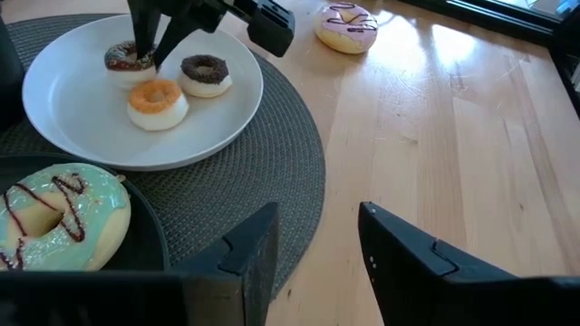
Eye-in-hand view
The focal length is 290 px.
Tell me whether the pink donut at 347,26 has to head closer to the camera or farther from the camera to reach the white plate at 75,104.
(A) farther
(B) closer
B
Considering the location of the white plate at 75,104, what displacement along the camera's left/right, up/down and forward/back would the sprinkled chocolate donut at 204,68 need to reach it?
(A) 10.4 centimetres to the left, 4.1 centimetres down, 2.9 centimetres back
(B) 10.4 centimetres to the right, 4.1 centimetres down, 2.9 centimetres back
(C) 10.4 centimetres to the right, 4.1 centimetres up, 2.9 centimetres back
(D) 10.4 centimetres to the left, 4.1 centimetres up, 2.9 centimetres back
A
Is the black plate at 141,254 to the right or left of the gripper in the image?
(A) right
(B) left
B
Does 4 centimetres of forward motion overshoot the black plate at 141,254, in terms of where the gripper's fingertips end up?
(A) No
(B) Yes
A
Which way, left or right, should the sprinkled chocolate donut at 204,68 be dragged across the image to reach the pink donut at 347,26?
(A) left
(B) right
B
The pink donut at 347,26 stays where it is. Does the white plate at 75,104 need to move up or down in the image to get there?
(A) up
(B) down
A
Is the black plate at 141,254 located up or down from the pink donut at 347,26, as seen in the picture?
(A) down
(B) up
A
